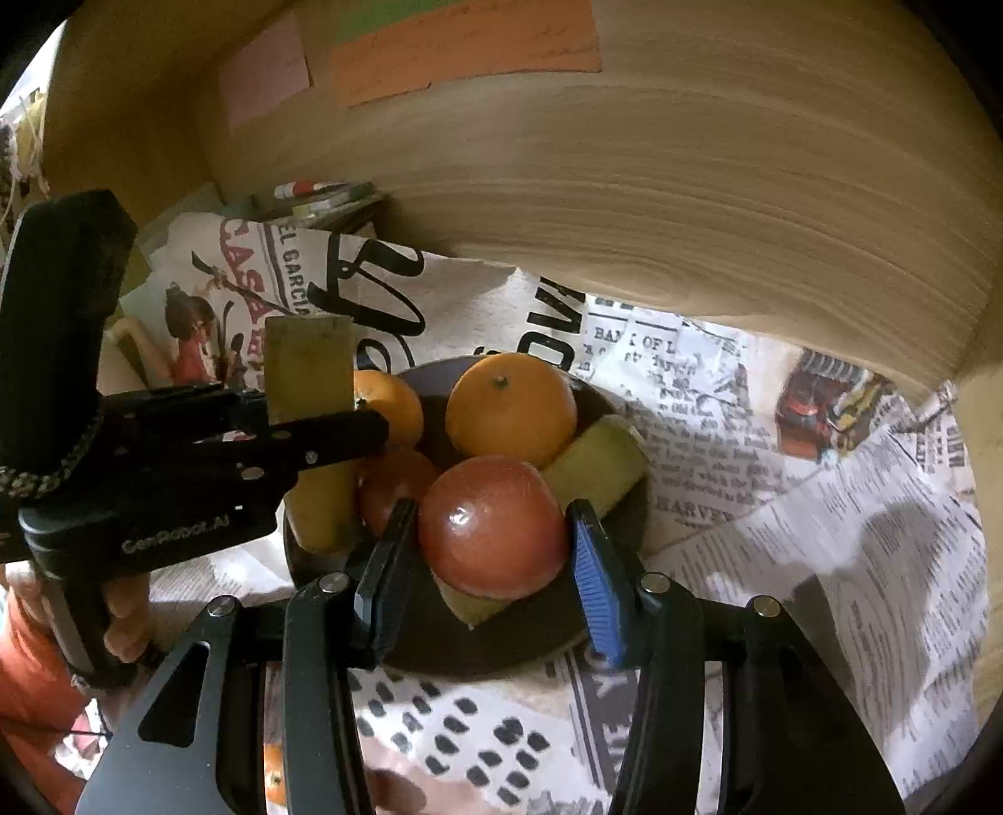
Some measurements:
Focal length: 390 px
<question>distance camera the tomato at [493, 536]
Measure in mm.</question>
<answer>97</answer>
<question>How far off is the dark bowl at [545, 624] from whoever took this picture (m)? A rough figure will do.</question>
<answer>0.14</answer>
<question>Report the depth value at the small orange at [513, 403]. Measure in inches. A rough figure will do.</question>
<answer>7</answer>
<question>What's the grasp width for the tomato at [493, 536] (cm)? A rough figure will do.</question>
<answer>4</answer>
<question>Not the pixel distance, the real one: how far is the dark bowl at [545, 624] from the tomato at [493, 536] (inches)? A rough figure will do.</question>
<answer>3</answer>
